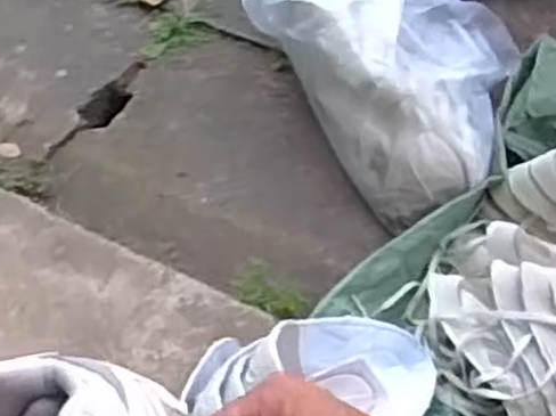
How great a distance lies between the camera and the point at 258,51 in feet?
4.140

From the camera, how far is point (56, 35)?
130.4 cm

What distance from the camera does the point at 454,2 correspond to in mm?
1127

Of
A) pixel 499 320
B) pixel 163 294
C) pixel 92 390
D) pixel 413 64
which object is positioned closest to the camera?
pixel 92 390

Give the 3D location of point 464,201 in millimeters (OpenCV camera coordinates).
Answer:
(218, -8, 1000)

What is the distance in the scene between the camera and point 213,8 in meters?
1.302

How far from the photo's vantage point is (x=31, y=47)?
128.8 centimetres

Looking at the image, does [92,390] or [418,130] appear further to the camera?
[418,130]

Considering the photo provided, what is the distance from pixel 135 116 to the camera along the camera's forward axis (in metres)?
1.185

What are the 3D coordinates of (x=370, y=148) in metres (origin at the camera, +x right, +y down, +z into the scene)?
(0.111, -0.071, 1.021)

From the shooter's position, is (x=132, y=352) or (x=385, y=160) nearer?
(x=132, y=352)

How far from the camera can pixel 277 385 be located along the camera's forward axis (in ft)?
1.190

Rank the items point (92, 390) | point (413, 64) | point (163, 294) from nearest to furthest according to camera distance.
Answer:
point (92, 390) < point (163, 294) < point (413, 64)

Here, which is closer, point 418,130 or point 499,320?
point 499,320

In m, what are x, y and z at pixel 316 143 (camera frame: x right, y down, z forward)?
(0.051, -0.087, 1.128)

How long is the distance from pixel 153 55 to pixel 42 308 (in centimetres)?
45.9

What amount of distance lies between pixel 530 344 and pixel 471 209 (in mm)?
250

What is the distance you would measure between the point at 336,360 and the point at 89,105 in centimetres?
56.8

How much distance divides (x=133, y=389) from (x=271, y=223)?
0.638 meters

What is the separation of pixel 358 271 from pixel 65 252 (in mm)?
344

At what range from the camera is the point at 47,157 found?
1.134 m

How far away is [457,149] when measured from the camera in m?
1.007

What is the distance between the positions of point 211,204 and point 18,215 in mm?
235
